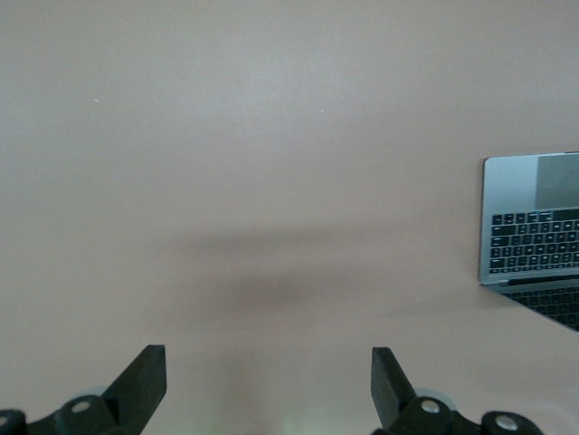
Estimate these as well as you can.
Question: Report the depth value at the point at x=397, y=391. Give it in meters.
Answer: Around 0.115 m.

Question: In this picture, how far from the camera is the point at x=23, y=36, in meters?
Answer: It's roughly 0.483 m from the lens.

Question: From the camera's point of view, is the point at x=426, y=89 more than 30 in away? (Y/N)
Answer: N

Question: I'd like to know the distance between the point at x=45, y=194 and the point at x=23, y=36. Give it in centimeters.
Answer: Looks like 21.9 cm.

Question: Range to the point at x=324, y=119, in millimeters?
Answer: Looks like 521 mm.

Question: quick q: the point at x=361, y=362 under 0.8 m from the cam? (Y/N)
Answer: Y

